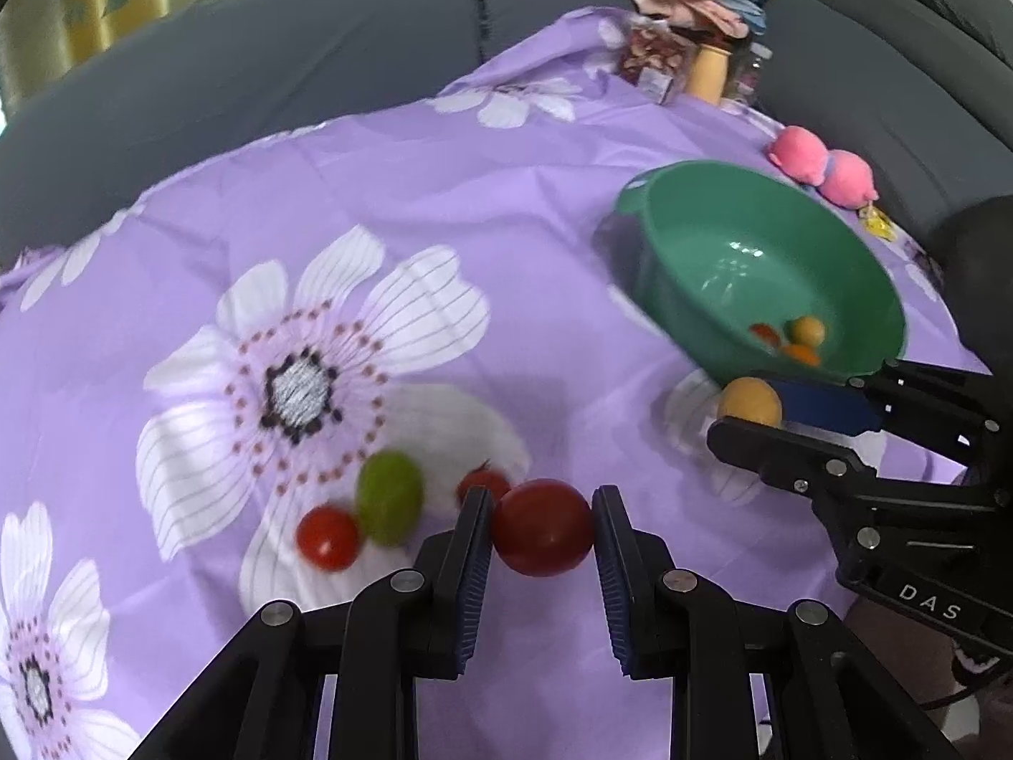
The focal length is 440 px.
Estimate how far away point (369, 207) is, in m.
0.32
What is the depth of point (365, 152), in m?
0.36
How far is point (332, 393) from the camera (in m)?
0.21
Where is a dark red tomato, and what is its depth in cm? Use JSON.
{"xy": [542, 525], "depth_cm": 10.6}
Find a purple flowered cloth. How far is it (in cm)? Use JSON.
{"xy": [191, 376], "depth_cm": 19.0}
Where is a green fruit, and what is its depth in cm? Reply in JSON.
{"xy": [391, 482], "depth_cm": 18.2}
